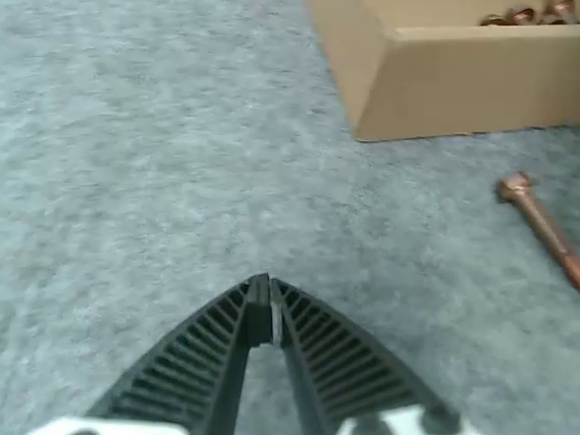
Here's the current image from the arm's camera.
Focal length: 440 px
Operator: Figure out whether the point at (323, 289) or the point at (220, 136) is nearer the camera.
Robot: point at (323, 289)
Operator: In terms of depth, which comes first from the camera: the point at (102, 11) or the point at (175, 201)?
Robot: point at (175, 201)
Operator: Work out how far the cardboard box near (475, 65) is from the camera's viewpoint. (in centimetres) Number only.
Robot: 20.5
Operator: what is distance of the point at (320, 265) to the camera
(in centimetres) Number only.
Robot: 19.9
